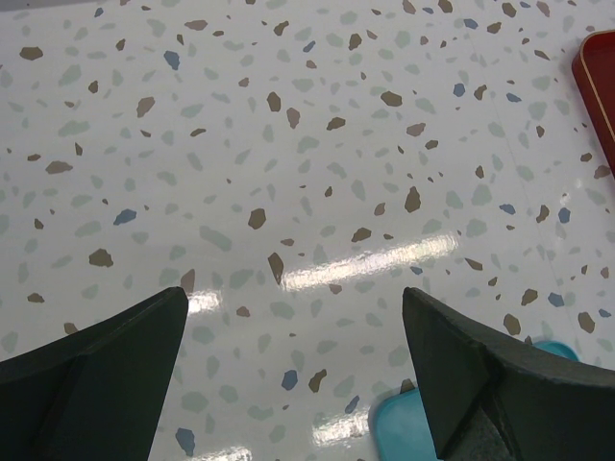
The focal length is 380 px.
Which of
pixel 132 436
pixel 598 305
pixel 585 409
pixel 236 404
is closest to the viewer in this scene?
pixel 585 409

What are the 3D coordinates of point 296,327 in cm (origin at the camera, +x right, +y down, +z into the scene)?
(-1.4, 7.7, 30.5)

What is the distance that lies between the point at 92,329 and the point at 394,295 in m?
0.256

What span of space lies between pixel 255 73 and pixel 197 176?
4.48 inches

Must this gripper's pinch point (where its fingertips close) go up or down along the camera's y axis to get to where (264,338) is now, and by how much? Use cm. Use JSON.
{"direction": "down", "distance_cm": 6.0}

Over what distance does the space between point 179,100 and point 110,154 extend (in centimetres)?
7.7

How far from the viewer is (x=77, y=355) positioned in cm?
8.0

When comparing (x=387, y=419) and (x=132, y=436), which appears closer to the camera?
(x=132, y=436)

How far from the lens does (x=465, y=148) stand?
0.355 meters

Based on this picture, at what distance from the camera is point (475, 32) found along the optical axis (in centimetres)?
38.5

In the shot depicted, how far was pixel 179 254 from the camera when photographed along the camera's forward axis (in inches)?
12.15

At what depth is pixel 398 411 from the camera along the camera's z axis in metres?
0.297

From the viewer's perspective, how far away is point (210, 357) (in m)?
0.294

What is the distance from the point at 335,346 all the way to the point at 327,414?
53 mm

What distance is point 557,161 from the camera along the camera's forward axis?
14.27 inches

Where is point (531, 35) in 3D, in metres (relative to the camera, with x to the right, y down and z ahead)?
(0.231, -0.210, 0.392)

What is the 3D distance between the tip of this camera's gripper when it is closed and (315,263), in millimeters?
170

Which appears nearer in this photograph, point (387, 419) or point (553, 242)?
point (387, 419)

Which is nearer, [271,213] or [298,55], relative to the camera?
[271,213]

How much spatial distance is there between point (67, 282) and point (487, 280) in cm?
35.2

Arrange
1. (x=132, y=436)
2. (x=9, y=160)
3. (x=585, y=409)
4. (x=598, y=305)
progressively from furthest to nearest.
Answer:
(x=598, y=305) → (x=9, y=160) → (x=132, y=436) → (x=585, y=409)

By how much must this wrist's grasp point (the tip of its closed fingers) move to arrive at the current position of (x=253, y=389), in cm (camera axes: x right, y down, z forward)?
(-3.9, 9.8, 14.4)

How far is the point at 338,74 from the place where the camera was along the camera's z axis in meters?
0.359

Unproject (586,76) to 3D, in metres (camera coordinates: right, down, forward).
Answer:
(0.270, -0.156, 0.366)

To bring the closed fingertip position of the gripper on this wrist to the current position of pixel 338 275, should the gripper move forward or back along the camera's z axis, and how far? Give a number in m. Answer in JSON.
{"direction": "forward", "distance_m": 0.170}

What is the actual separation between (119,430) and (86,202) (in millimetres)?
268

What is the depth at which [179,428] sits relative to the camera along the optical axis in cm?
28.1
